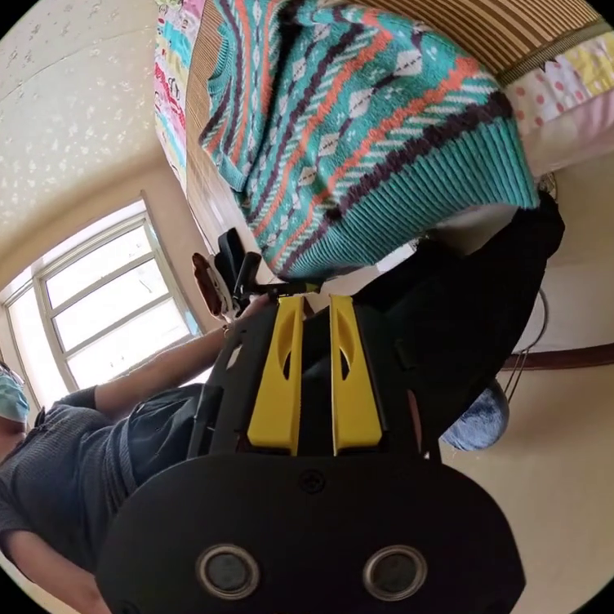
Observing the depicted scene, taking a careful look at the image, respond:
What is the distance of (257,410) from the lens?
67 millimetres

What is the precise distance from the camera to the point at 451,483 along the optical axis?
0.040 m

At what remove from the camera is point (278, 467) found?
4.7cm

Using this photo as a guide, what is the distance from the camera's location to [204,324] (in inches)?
62.34

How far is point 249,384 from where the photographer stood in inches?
2.89

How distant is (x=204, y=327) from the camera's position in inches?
62.51

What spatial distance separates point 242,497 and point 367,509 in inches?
1.11

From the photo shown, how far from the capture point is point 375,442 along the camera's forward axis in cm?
5.8

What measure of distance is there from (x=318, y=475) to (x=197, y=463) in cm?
3.1

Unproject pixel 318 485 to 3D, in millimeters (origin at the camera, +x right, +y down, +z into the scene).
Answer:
(3, 43, 45)

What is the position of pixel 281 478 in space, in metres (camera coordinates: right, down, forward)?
(-0.006, 0.040, 0.045)

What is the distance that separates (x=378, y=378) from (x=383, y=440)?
0.022 m

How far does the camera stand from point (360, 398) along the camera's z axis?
70 millimetres

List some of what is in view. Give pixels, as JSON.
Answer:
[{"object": "window", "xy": [108, 297]}, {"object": "patchwork quilt", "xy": [598, 85]}]

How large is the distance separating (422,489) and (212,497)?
0.050 m
